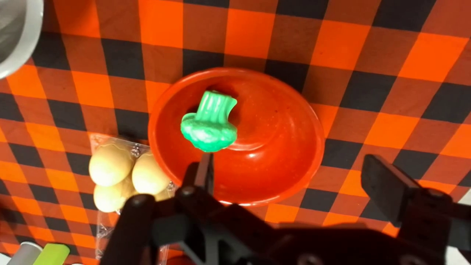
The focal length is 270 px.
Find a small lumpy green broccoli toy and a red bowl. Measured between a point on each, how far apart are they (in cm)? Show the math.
Small lumpy green broccoli toy: pixel (208, 131), depth ≈ 24.8 cm
Red bowl: pixel (267, 166), depth ≈ 30.1 cm
Difference across the image ≈ 7.2 cm
Depth difference = 30.1 − 24.8 = 5.3 cm
Total distance = √(difference across the image² + depth difference²) = √(7.2² + 5.3²) = 8.9 cm
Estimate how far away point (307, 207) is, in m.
0.364
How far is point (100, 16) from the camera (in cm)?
24.8
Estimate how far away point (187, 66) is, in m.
0.266
